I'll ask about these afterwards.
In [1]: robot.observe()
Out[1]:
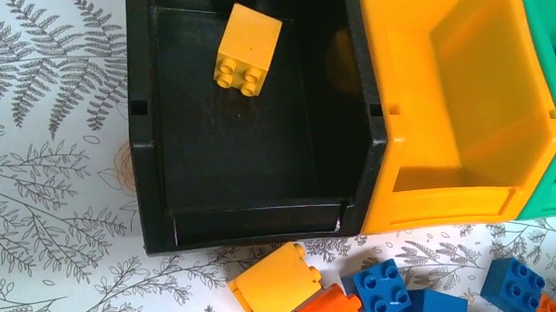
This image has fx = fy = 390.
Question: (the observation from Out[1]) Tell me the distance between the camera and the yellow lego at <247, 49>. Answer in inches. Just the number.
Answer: 9.2

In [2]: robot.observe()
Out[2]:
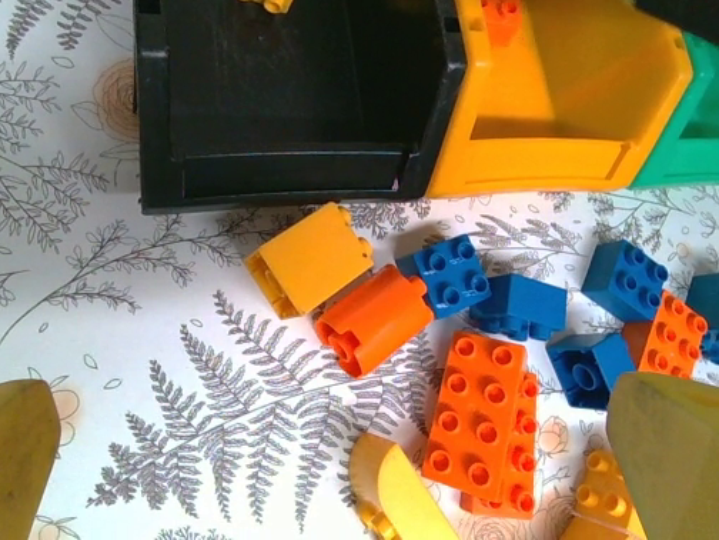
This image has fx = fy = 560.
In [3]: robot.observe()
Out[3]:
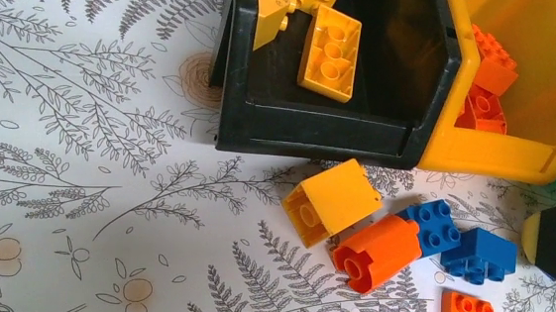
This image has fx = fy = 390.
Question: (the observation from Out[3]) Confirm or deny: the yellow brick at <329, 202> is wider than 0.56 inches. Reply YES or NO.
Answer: YES.

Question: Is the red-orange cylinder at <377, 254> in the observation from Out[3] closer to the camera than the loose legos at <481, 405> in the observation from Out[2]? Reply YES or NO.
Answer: YES.

